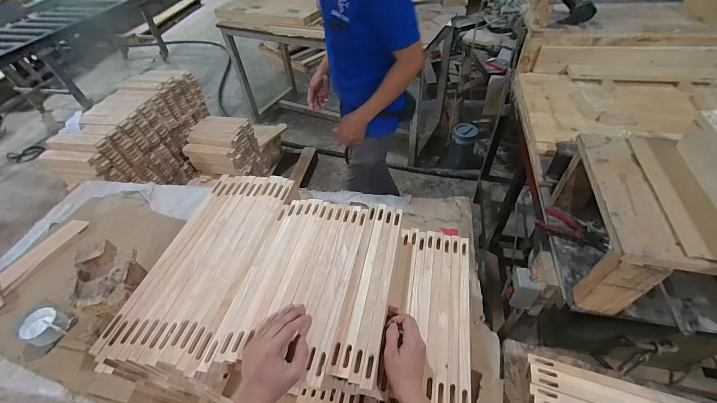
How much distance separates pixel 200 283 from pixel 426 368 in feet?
1.529

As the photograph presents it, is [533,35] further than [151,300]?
Yes

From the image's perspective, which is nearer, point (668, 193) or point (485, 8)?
point (668, 193)

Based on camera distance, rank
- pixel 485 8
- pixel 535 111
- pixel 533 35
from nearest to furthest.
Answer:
pixel 535 111
pixel 533 35
pixel 485 8

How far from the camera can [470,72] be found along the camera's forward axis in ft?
6.426

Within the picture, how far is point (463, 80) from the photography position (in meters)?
2.061

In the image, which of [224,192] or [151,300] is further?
[224,192]

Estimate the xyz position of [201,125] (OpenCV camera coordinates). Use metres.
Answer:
(-0.965, -0.469, 1.880)

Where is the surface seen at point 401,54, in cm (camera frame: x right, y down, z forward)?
(13.2, -45.6, 94.8)

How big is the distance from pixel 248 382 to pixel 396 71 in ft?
2.980

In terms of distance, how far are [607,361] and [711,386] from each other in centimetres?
33.4

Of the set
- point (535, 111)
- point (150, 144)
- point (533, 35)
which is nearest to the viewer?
point (535, 111)

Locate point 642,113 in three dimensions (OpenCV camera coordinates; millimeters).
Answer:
(957, -296, 1034)

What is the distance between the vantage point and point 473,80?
6.224ft

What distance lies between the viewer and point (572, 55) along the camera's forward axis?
1.209 metres

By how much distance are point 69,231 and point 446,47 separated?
234.9 centimetres

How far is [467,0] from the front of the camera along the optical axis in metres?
2.305

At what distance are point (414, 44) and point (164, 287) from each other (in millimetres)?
908

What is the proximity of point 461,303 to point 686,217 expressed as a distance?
0.426m

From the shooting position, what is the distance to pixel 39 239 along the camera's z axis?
1069mm

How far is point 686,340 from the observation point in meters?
0.956

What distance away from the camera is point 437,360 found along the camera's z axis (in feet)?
1.837

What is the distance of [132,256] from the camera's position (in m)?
0.828
